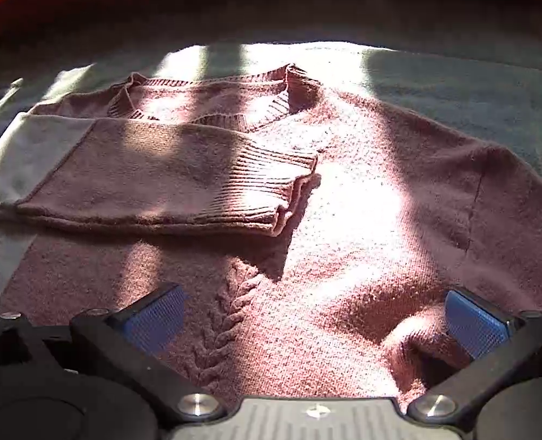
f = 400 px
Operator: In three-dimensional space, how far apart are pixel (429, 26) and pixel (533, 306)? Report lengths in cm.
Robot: Approx. 33 cm.
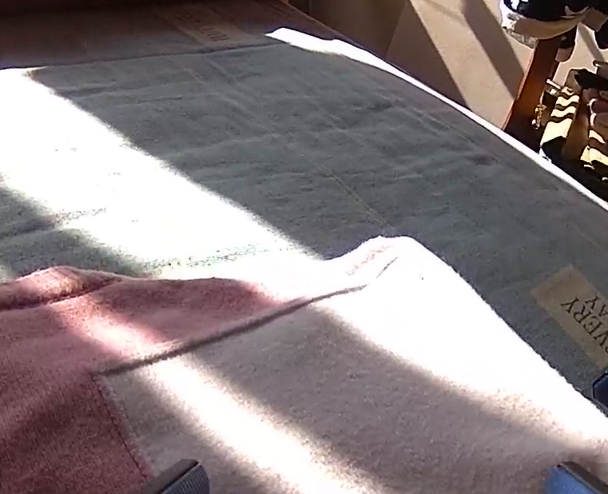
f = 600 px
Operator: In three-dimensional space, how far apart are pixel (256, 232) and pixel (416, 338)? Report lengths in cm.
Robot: Approx. 14 cm.
